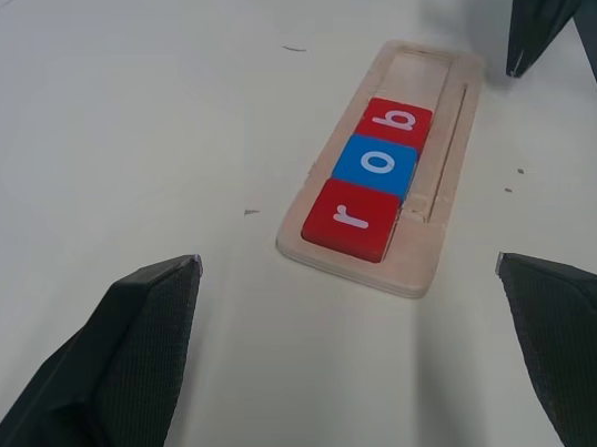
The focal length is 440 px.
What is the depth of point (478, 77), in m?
0.23
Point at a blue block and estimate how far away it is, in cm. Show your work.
Position in the image: (373, 163)
Edge pixels: (343, 152), (411, 176)
Size in the image = √((411 - 343)² + (176 - 152)²) = 72 px
Physical size ≈ 2.9 cm
Distance from the camera = focal length · physical size / size in the image = 440 · 2.9 / 72 = 17.7 cm
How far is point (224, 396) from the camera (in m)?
0.13
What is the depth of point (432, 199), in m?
0.17
